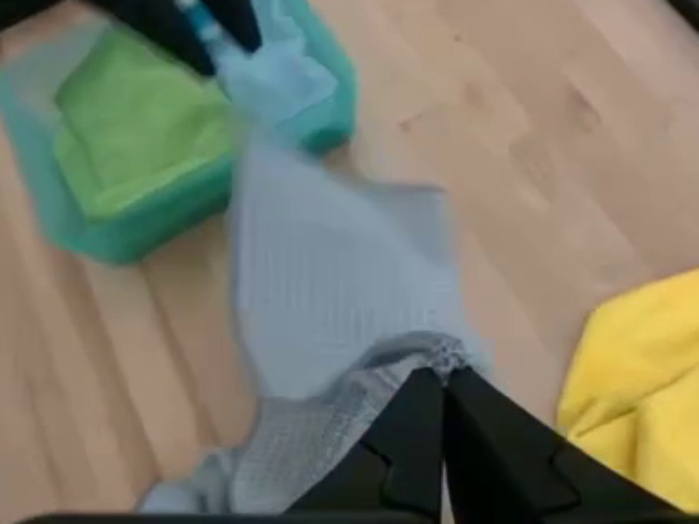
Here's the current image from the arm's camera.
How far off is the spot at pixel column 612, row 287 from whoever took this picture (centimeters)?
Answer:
The depth of the spot at pixel column 612, row 287 is 41.4 centimeters.
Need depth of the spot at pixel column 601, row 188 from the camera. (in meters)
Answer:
The camera sees the spot at pixel column 601, row 188 at a depth of 0.444 meters.
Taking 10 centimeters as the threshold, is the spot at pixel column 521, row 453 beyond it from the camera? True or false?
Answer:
False
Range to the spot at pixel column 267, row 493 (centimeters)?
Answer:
From the viewpoint of this photo, the spot at pixel column 267, row 493 is 36.5 centimeters away.
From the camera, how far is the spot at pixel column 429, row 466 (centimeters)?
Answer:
Along the camera's viewing axis, the spot at pixel column 429, row 466 is 6.7 centimeters out.
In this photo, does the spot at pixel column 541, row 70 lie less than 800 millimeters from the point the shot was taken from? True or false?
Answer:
True
